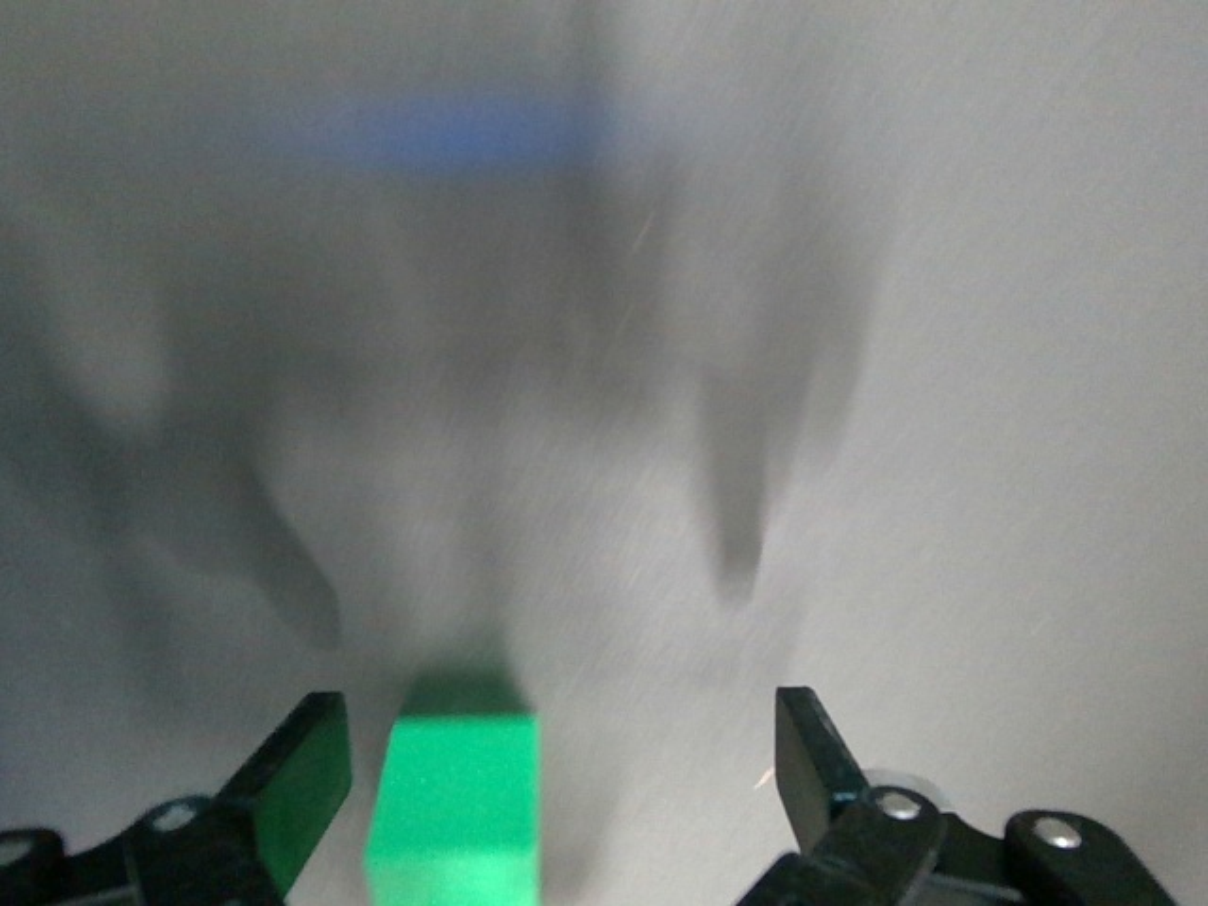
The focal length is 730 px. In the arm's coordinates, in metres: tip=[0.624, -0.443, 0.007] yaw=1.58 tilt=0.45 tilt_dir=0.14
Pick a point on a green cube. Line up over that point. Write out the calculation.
Green cube: at (459, 793)
Spot straight below the gripper: (563, 702)
Offset right in the image ~ -0.022 m
Offset up in the image ~ 0.005 m (measured parallel to the ground, though from here the point appears below the landing spot)
Image right, in the arm's axes = (cos(yaw), sin(yaw)) = (cos(1.58), sin(1.58)) = (-0.009, 1.000)
Image up, in the arm's axes = (-sin(yaw), cos(yaw)) = (-1.000, -0.009)
Move = offset right * image right + offset up * image up = -0.022 * (-0.009, 1.000) + 0.005 * (-1.000, -0.009) = (-0.005, -0.022) m
Target = tip + move = (0.624, -0.443) + (-0.005, -0.022) = (0.619, -0.465) m
Length of the move = sqrt((-0.005)**2 + (-0.022)**2) = 0.023 m
Lined up to begin with (within 0.02 m)? 0.023 >= 0.02, so no
